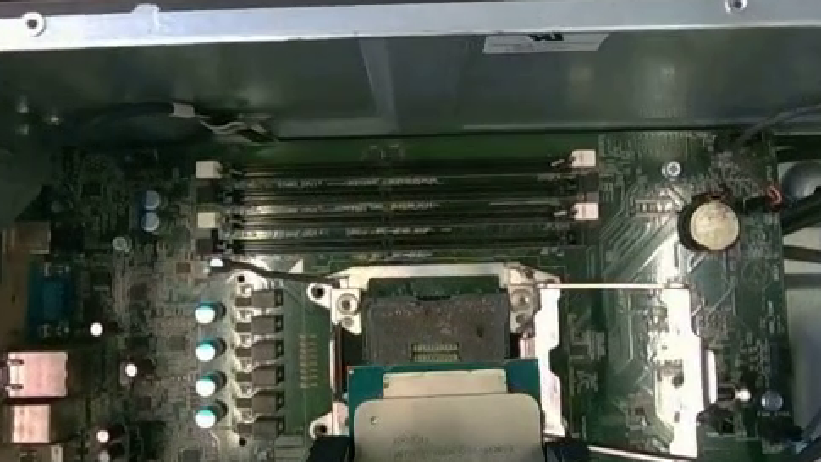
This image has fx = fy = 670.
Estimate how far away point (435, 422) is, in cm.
15.2
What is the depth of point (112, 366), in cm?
27.4
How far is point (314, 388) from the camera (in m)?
0.27
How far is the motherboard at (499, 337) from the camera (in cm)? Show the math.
True span ≈ 30.0 cm
Opposite edges: (22, 348), (785, 332)
Apparent span = √((785 − 22)² + (348 − 332)²) = 763 px
Distance from the camera = focal length × true span ÷ apparent span = 670 × 30.0 ÷ 763 = 26.3 cm
